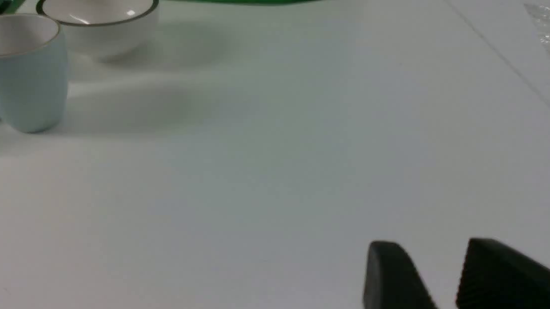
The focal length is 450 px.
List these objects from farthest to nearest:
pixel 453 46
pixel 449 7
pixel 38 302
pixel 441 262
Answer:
pixel 449 7, pixel 453 46, pixel 441 262, pixel 38 302

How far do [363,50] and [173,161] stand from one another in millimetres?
265

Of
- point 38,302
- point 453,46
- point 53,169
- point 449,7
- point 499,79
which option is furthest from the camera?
point 449,7

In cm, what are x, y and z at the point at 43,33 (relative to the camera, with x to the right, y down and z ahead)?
(-18.2, -9.5, 35.6)

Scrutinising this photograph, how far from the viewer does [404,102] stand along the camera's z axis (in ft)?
1.398

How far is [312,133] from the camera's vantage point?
381 mm

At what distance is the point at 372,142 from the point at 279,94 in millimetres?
104

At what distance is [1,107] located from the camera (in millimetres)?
338

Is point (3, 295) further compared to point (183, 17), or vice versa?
point (183, 17)

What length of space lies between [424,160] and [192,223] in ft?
0.614

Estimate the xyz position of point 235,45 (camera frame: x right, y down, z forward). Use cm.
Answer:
(-4.4, -12.0, 50.0)

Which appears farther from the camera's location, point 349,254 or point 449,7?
point 449,7

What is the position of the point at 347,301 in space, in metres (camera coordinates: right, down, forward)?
(0.041, 0.084, 0.258)

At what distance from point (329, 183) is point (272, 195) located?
0.045m

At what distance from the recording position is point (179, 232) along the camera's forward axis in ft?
0.955

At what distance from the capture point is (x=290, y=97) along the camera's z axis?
1.388 ft

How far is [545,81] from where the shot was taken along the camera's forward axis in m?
0.468

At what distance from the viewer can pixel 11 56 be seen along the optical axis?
12.09 inches

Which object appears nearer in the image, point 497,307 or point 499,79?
point 497,307

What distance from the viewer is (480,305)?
0.106 meters

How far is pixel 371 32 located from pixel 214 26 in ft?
0.613

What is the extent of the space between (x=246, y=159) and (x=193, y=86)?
11.8 cm

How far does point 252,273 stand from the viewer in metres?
0.270
